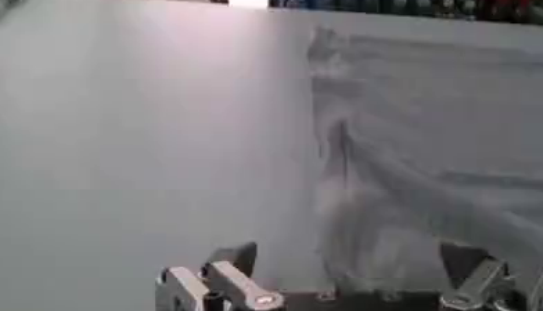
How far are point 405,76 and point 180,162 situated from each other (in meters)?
0.232

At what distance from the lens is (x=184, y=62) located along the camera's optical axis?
0.425 metres

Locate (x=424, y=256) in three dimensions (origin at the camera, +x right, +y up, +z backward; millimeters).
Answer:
(86, -57, -251)

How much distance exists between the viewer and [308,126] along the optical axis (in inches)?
13.83

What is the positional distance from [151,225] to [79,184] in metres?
0.059

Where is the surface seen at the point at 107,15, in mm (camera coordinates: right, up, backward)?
(-172, 149, -501)

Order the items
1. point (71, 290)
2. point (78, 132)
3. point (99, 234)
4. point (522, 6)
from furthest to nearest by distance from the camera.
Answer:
point (522, 6) → point (78, 132) → point (99, 234) → point (71, 290)

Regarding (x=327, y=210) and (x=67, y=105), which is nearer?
(x=327, y=210)

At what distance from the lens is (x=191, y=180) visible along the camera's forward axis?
298 mm

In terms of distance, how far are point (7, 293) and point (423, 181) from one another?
0.792 ft

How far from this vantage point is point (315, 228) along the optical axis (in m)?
0.267

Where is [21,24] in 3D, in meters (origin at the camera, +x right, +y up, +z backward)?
(-0.244, 0.130, -0.472)

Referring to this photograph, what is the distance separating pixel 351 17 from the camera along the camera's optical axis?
21.35 inches

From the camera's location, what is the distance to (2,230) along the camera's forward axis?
26.0 cm

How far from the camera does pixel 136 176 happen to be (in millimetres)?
300

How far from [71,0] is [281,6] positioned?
87.3 cm

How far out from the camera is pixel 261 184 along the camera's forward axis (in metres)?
0.296

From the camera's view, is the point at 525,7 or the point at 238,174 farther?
the point at 525,7

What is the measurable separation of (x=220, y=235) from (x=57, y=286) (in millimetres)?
81

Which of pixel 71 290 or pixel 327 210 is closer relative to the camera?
pixel 71 290

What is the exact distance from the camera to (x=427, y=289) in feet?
0.766

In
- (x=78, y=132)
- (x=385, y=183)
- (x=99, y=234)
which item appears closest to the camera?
(x=99, y=234)
